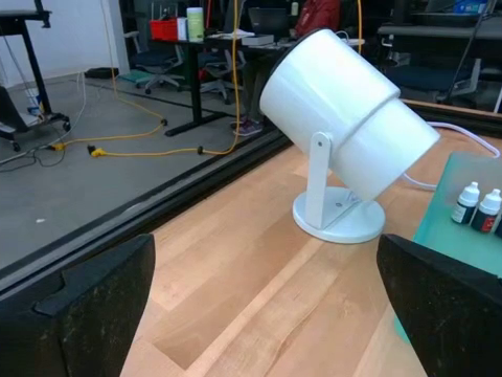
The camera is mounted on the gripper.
Query: Lateral offset direction of the tiny white-capped bottle near (469,198) relative to the TCP: left or right?
Result: Right.
Query: How far should you strafe to line up with the white cylinder near (329,95)? [millimetres]
Result: 71 millimetres right.
Query: Gripper-frame vertical error to the white cylinder near (329,95)? [millimetres]
Result: 33 millimetres up.
Query: Along the gripper's pointing direction, would the white cylinder near (329,95) lie beyond a 100 millimetres advance?
Result: Yes.
Query: Give the along-axis distance from the fingertip plane to the tiny white-capped bottle near (469,198). [millimetres]
Result: 255 millimetres.
